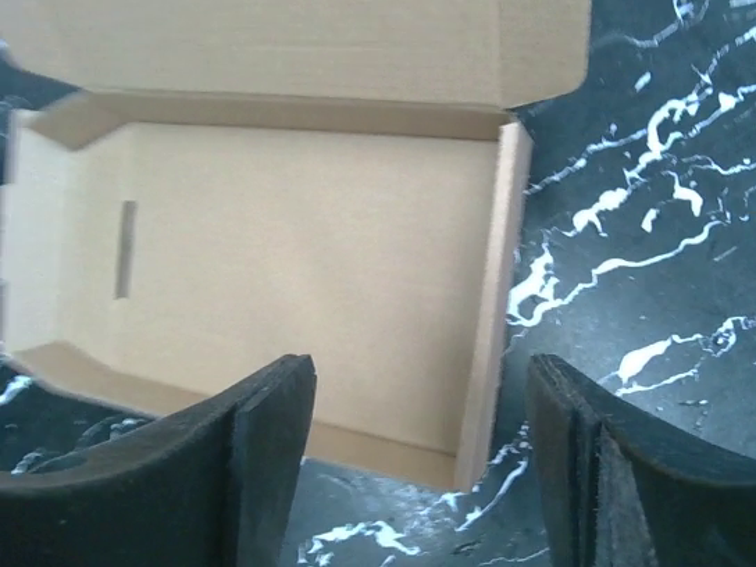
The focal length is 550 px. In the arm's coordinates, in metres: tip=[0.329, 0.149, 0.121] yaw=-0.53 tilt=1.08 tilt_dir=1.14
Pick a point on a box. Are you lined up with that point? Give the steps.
Box: at (282, 168)
Going straight down, the gripper lands at: (453, 380)
Error right in the image ≈ -0.080 m
Error up in the image ≈ 0.098 m
Image right, in the arm's axes = (cos(yaw), sin(yaw)) = (cos(-0.53), sin(-0.53)) = (0.863, -0.506)
Image up, in the arm's axes = (-sin(yaw), cos(yaw)) = (0.506, 0.863)
Move = error right × image right + error up × image up = -0.080 × (0.863, -0.506) + 0.098 × (0.506, 0.863) = (-0.019, 0.125) m
New position = tip + move = (0.329, 0.149) + (-0.019, 0.125) = (0.310, 0.274) m
Length of the move = √((-0.019)² + 0.125²) = 0.126 m
Lined up (within 0.02 m)? 0.126 ≥ 0.02, so no
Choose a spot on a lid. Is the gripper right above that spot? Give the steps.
Lid: at (424, 35)
Going straight down, the gripper lands at: (453, 380)
Error right in the image ≈ 0.001 m
Error up in the image ≈ 0.105 m
Image right, in the arm's axes = (cos(yaw), sin(yaw)) = (cos(-0.53), sin(-0.53)) = (0.863, -0.506)
Image up, in the arm's axes = (-sin(yaw), cos(yaw)) = (0.506, 0.863)
Move = error right × image right + error up × image up = 0.001 × (0.863, -0.506) + 0.105 × (0.506, 0.863) = (0.054, 0.090) m
New position = tip + move = (0.329, 0.149) + (0.054, 0.090) = (0.383, 0.239) m
Length of the move = √(0.054² + 0.090²) = 0.105 m
Lined up (within 0.02 m)? 0.105 ≥ 0.02, so no
